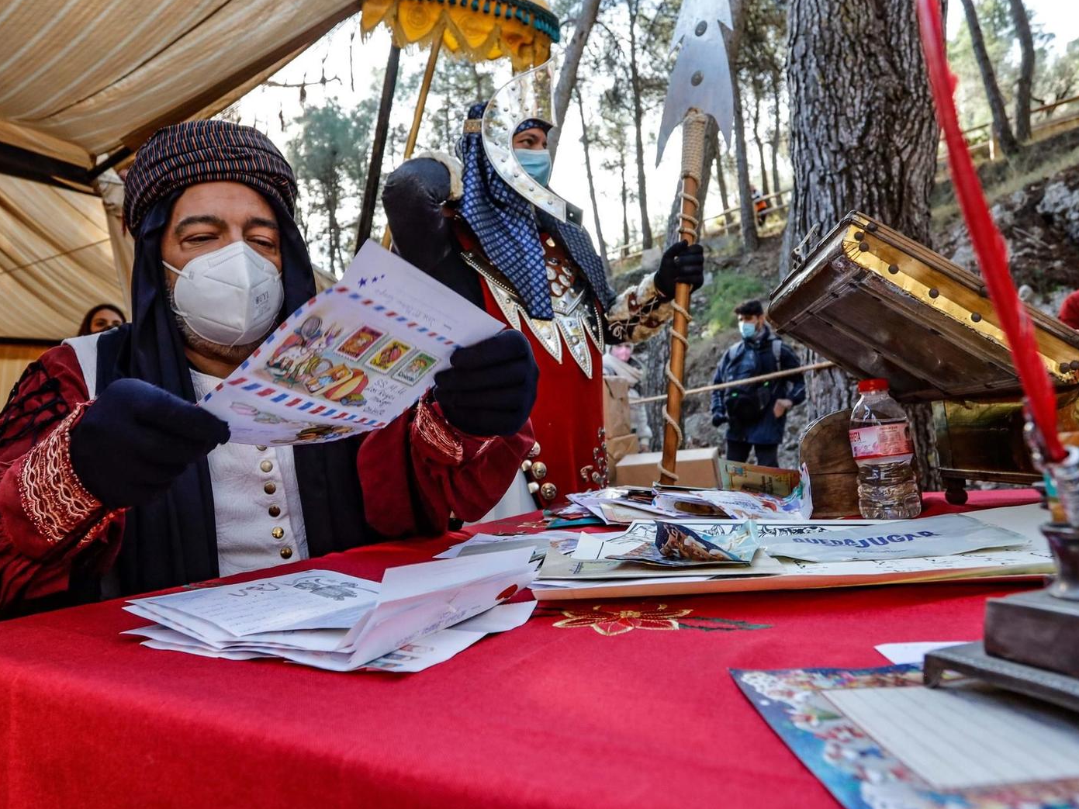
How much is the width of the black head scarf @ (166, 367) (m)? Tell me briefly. Edge to edge, the black head scarf @ (166, 367) spans 0.37 metres.
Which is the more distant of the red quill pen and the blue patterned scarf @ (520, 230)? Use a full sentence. Of the red quill pen and the blue patterned scarf @ (520, 230), the camera is farther from the blue patterned scarf.
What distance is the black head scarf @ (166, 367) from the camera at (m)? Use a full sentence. The black head scarf @ (166, 367) is at a depth of 1.25 metres.
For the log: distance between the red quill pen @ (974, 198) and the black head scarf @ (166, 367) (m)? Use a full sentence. Measured in 3D, the distance from the red quill pen @ (974, 198) to the black head scarf @ (166, 367) is 1.01 metres.
